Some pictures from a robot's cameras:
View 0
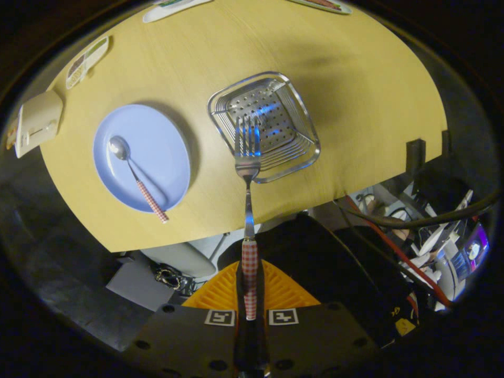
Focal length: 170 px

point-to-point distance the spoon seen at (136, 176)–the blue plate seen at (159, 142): 8.7 cm
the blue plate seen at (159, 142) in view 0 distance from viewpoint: 22.9 cm
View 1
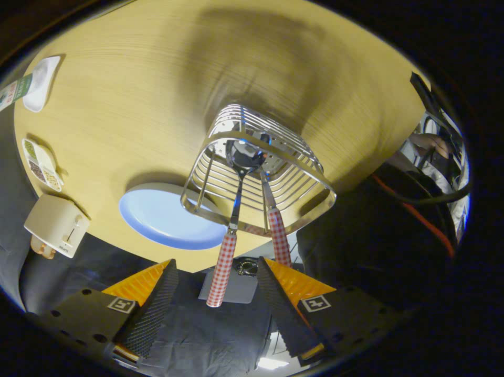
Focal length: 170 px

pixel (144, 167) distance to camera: 21.1 cm
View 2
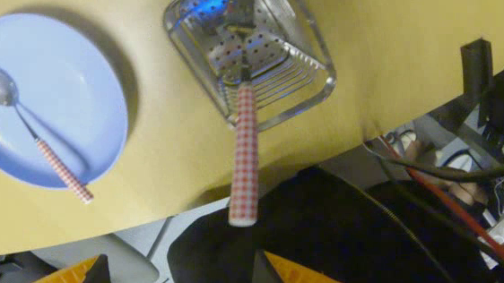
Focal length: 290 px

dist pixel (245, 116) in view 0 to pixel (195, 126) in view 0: 7.4 cm
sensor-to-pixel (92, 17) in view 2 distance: 20.6 cm
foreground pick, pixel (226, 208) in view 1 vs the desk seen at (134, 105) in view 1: the desk seen at (134, 105) in view 1
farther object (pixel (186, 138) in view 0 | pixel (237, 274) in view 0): pixel (186, 138) in view 0
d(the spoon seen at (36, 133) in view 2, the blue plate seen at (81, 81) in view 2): 9.1 cm
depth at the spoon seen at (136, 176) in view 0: 25.2 cm
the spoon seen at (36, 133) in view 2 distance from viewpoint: 25.1 cm
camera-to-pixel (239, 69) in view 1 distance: 12.6 cm
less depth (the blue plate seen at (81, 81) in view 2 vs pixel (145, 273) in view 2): the blue plate seen at (81, 81) in view 2
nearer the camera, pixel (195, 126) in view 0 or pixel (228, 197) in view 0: pixel (195, 126) in view 0
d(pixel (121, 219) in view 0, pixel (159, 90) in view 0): 33.9 cm
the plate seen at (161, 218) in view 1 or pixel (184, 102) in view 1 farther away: the plate seen at (161, 218) in view 1
